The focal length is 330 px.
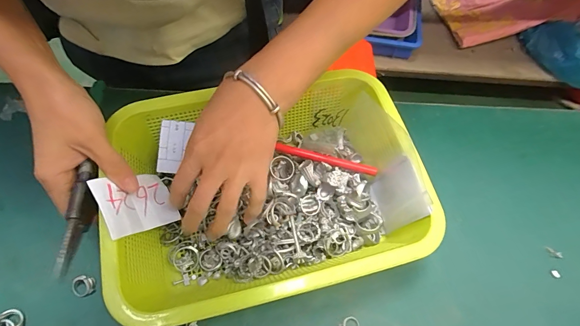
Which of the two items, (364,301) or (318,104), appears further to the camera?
(318,104)

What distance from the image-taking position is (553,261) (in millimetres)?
332

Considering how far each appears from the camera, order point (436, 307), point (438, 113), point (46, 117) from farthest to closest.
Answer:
point (438, 113) > point (436, 307) > point (46, 117)

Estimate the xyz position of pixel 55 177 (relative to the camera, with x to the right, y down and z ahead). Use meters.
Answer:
(-0.179, 0.011, 0.253)

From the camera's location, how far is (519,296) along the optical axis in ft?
1.049

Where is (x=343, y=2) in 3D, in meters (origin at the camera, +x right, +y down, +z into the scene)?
(0.043, -0.128, 0.265)

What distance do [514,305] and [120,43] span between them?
516 millimetres

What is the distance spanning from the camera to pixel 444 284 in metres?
0.320

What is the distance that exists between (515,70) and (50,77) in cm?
136.5

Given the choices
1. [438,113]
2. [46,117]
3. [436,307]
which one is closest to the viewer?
[46,117]

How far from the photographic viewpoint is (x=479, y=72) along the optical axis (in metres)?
1.157

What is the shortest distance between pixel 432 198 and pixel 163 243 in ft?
0.806

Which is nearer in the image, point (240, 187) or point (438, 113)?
point (240, 187)

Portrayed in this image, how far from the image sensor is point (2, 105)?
15.39 inches

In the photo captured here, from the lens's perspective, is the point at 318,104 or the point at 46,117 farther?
the point at 318,104

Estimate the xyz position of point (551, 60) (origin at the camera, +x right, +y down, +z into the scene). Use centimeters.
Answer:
(87.7, -34.3, 111.3)

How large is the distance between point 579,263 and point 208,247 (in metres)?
0.368

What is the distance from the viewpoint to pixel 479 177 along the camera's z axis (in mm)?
379

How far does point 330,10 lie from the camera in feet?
0.878

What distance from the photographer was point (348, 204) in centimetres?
31.5

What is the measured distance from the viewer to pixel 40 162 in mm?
251

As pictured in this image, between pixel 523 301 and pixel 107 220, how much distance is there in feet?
1.246

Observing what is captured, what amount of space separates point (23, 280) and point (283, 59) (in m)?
0.313
